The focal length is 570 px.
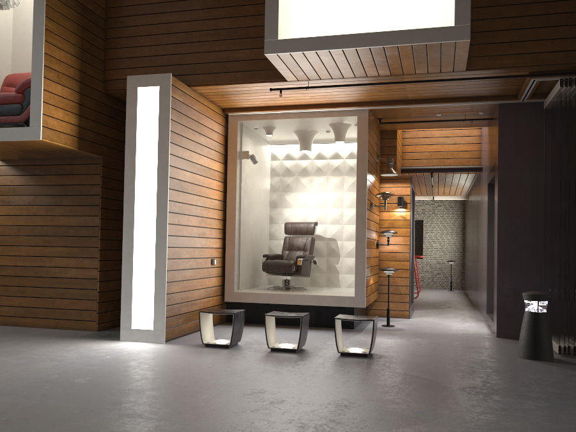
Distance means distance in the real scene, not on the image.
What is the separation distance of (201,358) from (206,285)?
81.0 inches

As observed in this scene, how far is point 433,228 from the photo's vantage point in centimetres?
1665

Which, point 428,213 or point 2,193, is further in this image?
point 428,213

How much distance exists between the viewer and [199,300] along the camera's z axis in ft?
24.0

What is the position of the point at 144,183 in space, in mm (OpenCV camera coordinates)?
(-1659, -371, 6560)

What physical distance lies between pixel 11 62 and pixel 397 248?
6267 millimetres

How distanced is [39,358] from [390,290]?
5.54 meters

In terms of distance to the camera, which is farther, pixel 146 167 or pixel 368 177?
pixel 368 177

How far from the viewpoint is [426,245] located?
657 inches

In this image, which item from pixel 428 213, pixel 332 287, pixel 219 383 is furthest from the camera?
pixel 428 213

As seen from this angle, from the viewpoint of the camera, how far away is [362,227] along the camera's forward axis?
7.63 m

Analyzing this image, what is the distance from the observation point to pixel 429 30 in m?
5.39

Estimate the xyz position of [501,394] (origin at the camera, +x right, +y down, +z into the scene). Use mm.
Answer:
(1651, 1382, 4326)

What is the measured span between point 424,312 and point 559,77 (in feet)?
16.6

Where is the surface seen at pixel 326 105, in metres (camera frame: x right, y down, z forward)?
(0.53, -1.50, 7.69)

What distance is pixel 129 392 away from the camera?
13.8 feet

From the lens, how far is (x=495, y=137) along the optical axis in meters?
7.81

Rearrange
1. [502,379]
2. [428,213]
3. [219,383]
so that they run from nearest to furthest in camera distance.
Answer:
[219,383] < [502,379] < [428,213]

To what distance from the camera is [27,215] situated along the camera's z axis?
24.8 ft

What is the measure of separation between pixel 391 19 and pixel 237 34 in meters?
1.97

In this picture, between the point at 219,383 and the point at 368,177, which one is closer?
the point at 219,383

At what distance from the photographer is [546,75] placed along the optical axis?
6.05m

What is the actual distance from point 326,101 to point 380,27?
1147 mm
